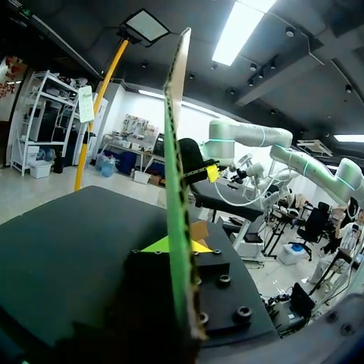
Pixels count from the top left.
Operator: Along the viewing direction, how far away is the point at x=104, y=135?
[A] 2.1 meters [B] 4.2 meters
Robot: B
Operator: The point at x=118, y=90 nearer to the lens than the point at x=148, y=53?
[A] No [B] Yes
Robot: A
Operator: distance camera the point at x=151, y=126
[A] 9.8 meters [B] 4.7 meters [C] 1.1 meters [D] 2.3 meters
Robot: B
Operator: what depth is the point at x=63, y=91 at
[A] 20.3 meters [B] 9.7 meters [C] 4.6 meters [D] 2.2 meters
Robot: D
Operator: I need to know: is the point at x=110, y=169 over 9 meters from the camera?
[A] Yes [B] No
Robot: B
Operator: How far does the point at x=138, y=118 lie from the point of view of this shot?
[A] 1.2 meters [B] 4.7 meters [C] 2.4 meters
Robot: B
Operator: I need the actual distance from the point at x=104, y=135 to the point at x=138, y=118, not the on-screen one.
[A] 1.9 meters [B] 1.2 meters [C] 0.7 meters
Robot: B
